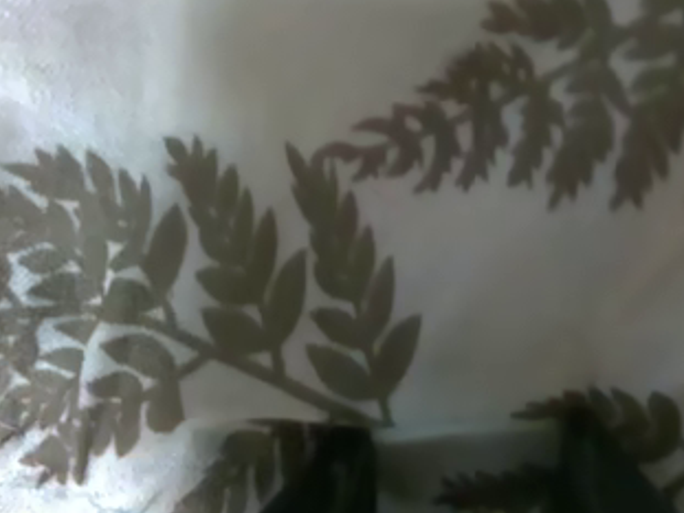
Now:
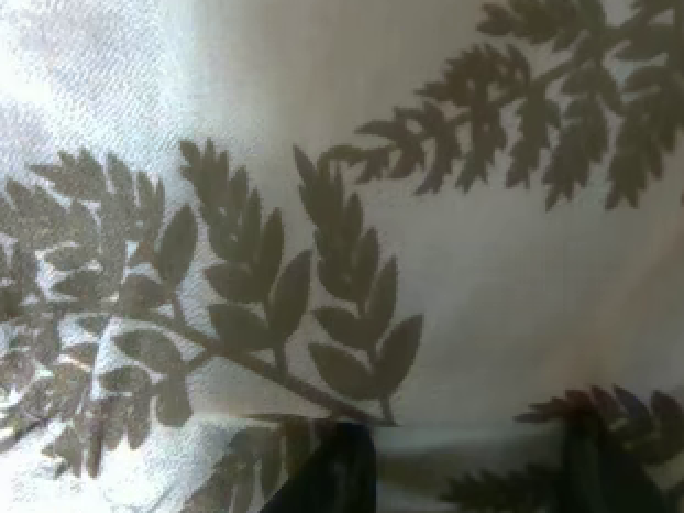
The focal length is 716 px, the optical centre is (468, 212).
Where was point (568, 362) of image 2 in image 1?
moved
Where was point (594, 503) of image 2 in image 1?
on the gripper
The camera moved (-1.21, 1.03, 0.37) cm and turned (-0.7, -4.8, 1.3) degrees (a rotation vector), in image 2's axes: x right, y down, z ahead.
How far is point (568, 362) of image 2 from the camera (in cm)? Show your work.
Same point in image 1: it moved, so can't triangulate
Depth by eye: about 8.7 cm
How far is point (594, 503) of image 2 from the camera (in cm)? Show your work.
Same point in image 1: it moves with the camera, so can't triangulate
Depth by eye: about 7.2 cm
